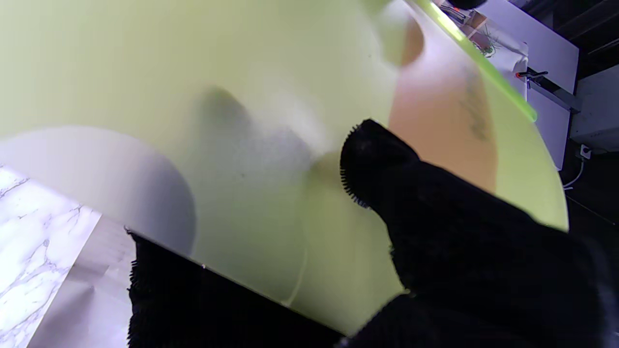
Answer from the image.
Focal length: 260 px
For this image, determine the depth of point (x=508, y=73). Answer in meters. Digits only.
1.09
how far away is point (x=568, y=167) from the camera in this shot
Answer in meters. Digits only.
1.98
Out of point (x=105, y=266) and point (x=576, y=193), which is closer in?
point (x=105, y=266)
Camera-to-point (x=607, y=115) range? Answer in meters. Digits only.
1.82
